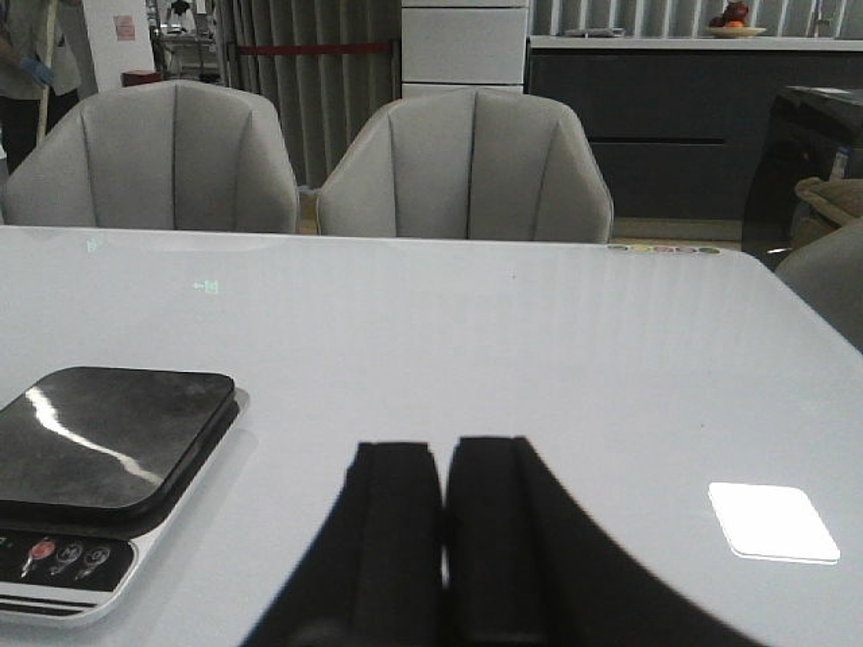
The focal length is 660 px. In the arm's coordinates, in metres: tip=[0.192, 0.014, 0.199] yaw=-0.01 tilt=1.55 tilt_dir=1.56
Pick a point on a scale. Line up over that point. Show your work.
Scale: at (109, 464)
Spot straight below the gripper: (444, 489)
Offset right in the picture ~ -0.187 m
Offset up in the picture ~ 0.215 m
Picture right, in the arm's axes = (cos(yaw), sin(yaw)) = (cos(-0.01), sin(-0.01)) = (1.000, -0.010)
Picture up, in the arm's axes = (-sin(yaw), cos(yaw)) = (0.010, 1.000)
Move = offset right * picture right + offset up * picture up = -0.187 * (1.000, -0.010) + 0.215 * (0.010, 1.000) = (-0.185, 0.217) m
Goal = tip + move = (0.192, 0.014) + (-0.185, 0.217) = (0.007, 0.231) m
Length of the move = sqrt((-0.185)**2 + 0.217**2) = 0.285 m
Already lined up (within 0.02 m)? 0.285 >= 0.02, so no
